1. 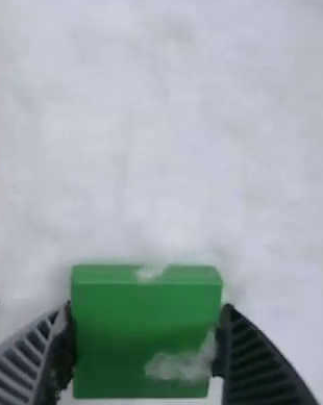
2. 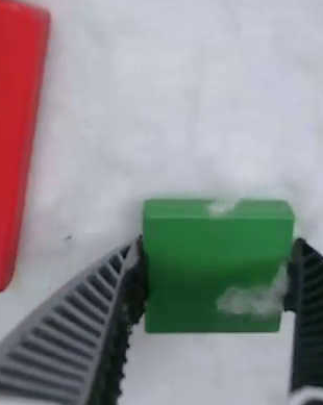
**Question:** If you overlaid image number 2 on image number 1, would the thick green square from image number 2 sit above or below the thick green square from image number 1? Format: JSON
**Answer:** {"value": "above"}

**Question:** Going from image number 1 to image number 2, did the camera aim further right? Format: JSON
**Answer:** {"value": "no"}

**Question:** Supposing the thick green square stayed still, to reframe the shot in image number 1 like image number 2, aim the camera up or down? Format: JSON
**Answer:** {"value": "down"}

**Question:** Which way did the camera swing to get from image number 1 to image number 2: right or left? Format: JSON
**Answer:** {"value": "left"}

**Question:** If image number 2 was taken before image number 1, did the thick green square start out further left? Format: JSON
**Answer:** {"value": "no"}

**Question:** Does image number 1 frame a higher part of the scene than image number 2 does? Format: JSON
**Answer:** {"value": "yes"}

